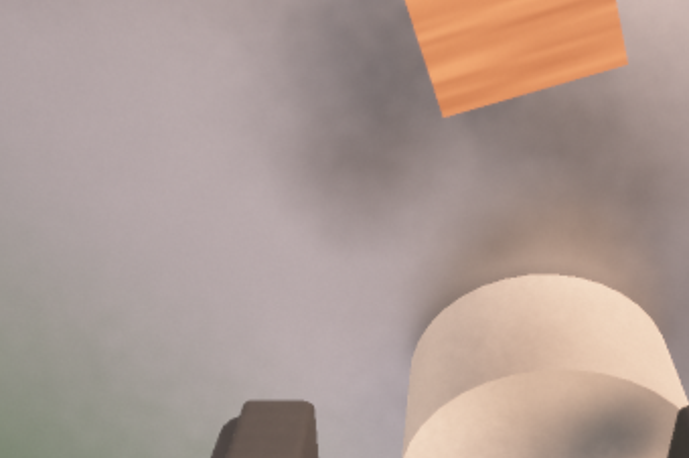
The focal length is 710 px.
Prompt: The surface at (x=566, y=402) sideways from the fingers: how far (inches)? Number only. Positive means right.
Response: 0.5

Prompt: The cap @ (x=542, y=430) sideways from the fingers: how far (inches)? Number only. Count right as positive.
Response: 0.3

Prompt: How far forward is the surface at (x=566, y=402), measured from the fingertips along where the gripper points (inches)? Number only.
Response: 0.4

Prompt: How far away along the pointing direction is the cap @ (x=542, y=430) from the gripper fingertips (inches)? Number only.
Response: 0.4

